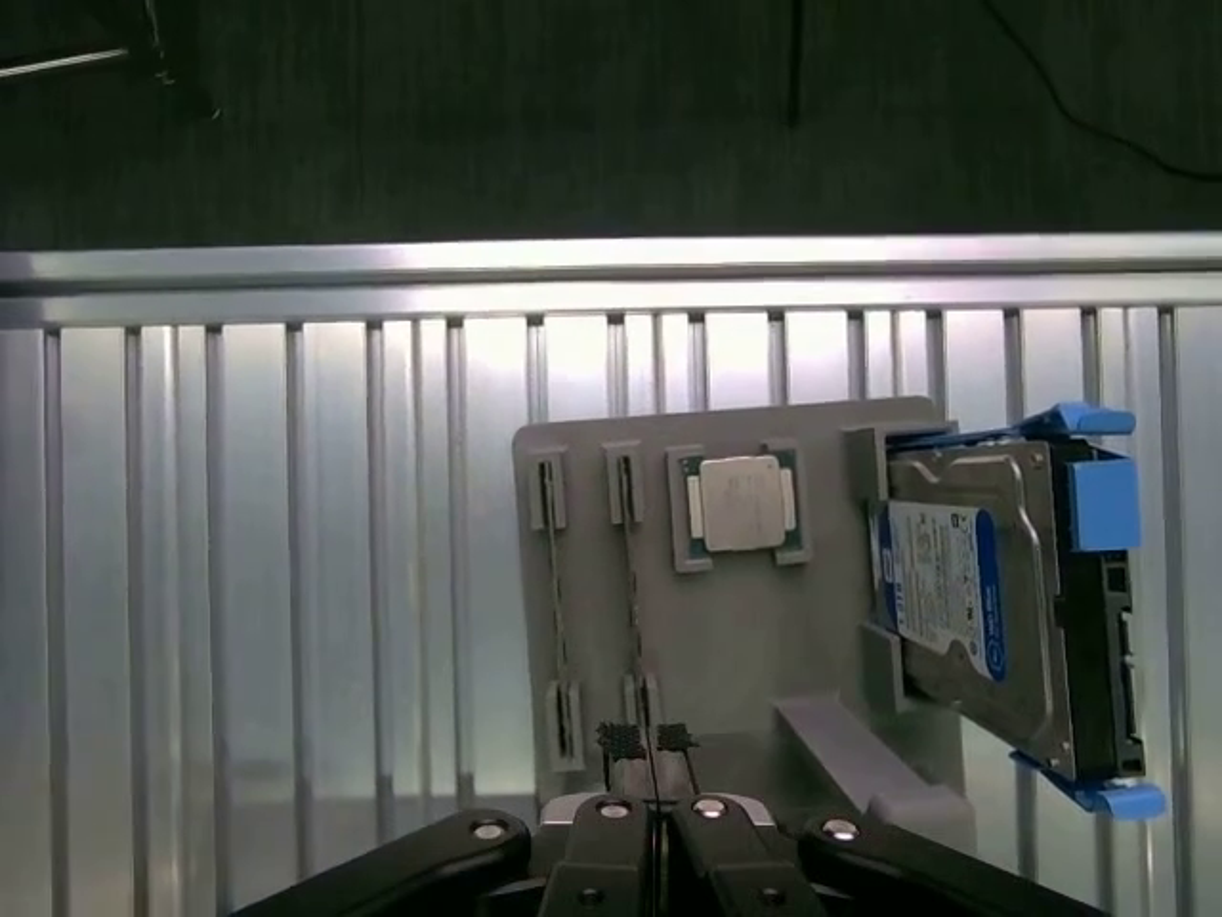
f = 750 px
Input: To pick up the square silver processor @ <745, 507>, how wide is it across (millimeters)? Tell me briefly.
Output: I'd say 42mm.
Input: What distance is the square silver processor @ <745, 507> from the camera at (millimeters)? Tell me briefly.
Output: Close to 350mm.
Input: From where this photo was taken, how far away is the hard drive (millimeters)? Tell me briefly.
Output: Depth: 244mm.
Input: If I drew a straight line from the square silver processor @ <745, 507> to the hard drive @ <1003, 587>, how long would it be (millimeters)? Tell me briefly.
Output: I get 126mm.
